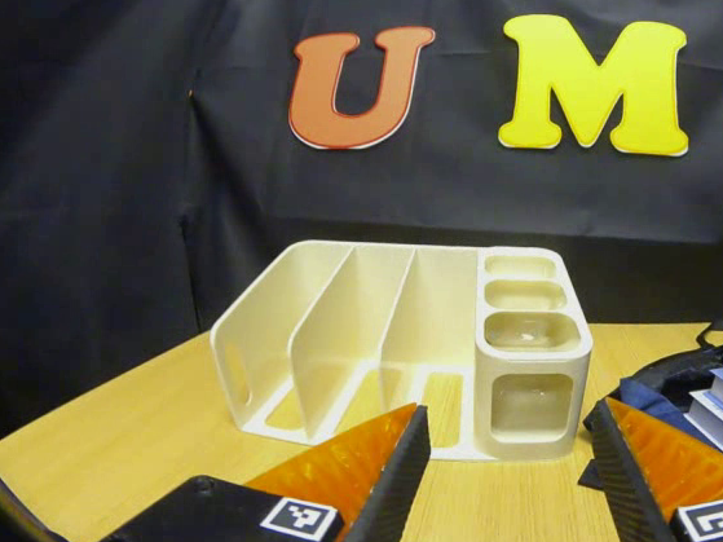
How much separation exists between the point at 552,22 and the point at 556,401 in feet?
2.25

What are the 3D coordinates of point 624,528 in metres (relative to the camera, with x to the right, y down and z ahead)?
(0.056, 0.078, 0.069)

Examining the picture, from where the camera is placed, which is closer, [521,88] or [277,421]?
[277,421]

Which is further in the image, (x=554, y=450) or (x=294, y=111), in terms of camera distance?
(x=294, y=111)

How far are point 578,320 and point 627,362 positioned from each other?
263 mm

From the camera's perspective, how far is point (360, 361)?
1.750 feet

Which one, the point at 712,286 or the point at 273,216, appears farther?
the point at 273,216

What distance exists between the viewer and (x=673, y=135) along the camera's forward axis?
49.0cm

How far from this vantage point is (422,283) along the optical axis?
50.3 centimetres

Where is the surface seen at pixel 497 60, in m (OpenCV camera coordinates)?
(0.209, -0.421, 0.601)

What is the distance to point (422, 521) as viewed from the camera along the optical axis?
266 mm

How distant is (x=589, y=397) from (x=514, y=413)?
0.17 metres

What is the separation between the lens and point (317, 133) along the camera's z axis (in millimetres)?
757

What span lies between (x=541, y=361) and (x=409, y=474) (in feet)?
0.70

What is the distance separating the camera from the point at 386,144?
0.71 metres

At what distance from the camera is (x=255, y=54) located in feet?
2.54

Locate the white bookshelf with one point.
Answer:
[405, 346]

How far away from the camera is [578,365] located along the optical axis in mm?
280
